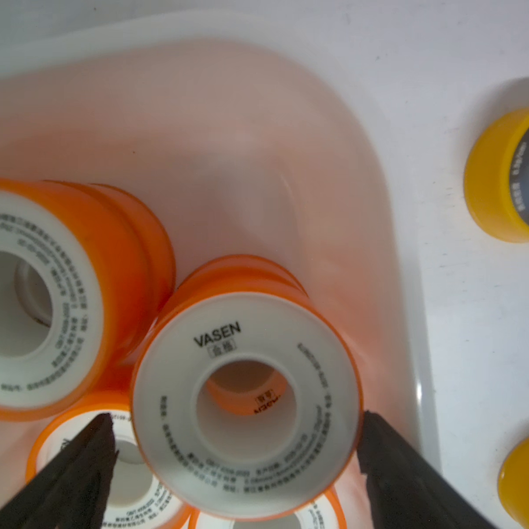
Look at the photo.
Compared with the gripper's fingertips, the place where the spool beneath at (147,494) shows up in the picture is lower.
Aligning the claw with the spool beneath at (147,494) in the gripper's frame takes 0.04 metres left and 0.05 metres down.
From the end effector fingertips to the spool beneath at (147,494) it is 0.07 metres.
